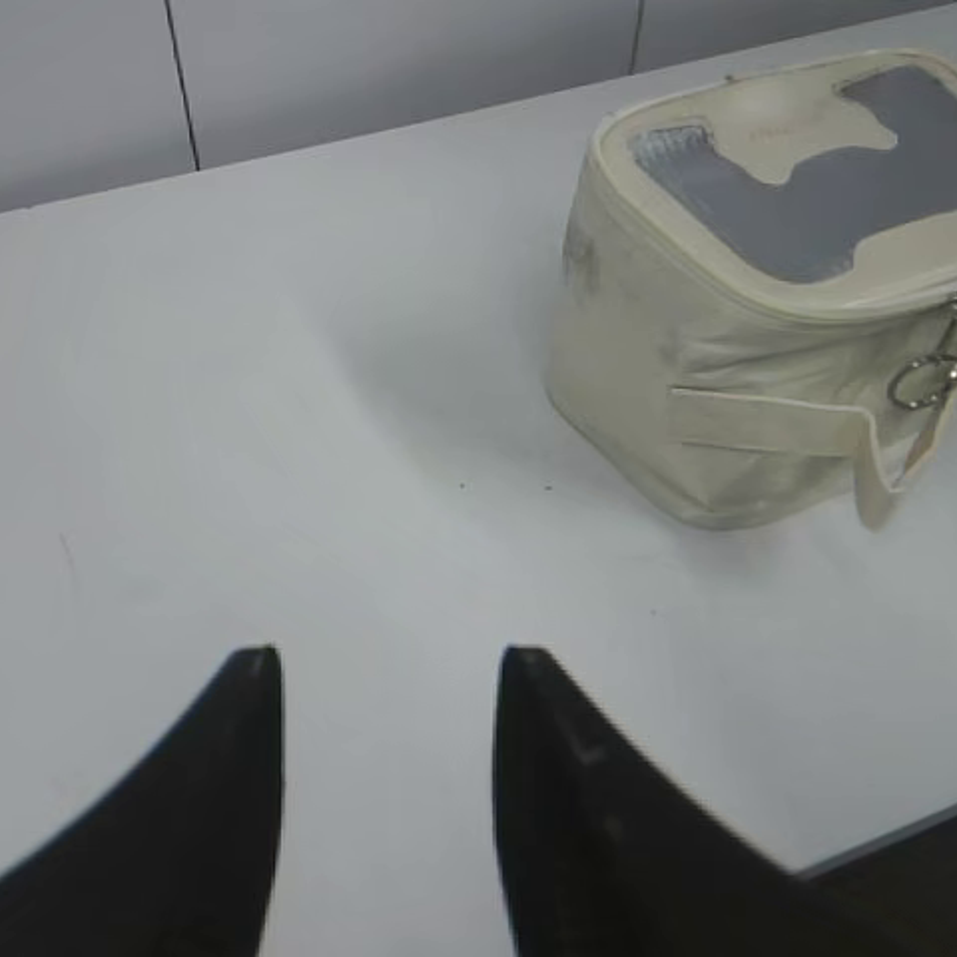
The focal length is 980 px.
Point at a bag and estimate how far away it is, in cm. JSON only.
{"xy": [786, 234], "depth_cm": 37.4}
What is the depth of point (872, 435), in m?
0.374
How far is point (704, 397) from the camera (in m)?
0.393
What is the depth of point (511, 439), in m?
0.511
